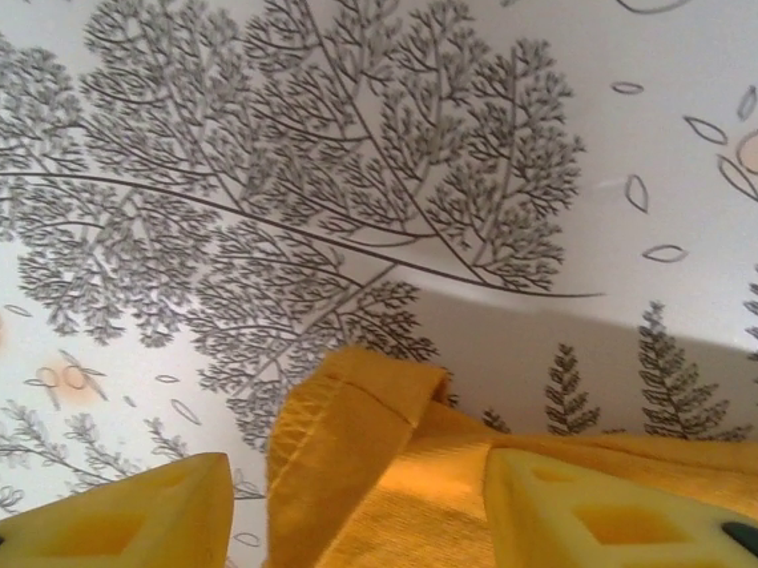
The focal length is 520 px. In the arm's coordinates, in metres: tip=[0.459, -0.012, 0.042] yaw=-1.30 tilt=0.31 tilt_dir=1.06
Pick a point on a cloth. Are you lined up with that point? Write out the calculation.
Cloth: pixel (378, 510)
Going straight down, the gripper lands at: (364, 460)
Error right in the picture ≈ 0.001 m
Error up in the picture ≈ -0.016 m
Picture right, in the arm's axes = (cos(yaw), sin(yaw)) = (cos(-1.30), sin(-1.30)) = (0.267, -0.964)
Picture up, in the arm's axes = (-sin(yaw), cos(yaw)) = (0.964, 0.267)
Move = error right × picture right + error up × picture up = 0.001 × (0.267, -0.964) + (-0.016) × (0.964, 0.267) = (-0.015, -0.005) m
Target = tip + move = (0.459, -0.012) + (-0.015, -0.005) = (0.444, -0.017) m
Length of the move = √((-0.015)² + (-0.005)²) = 0.016 m
Lined up (within 0.02 m)? 0.016 < 0.02, so yes
